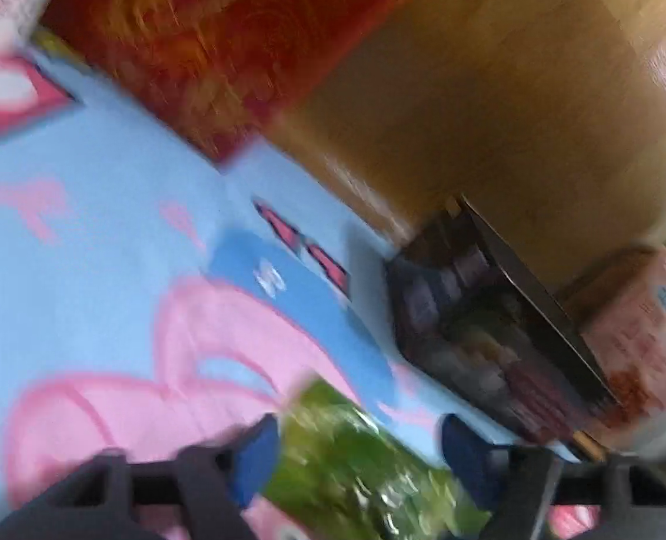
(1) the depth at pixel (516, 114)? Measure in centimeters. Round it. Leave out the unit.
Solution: 36
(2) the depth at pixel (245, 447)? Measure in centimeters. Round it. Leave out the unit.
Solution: 10
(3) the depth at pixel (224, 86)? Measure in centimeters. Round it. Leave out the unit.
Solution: 24
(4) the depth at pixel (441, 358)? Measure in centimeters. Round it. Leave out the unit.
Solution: 27
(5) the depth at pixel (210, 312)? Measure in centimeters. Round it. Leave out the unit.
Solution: 18
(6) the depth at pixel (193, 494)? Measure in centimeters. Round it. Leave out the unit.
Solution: 7
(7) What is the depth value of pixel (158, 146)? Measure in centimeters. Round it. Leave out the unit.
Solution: 23
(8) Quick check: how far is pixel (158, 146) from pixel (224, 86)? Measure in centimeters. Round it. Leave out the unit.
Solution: 5
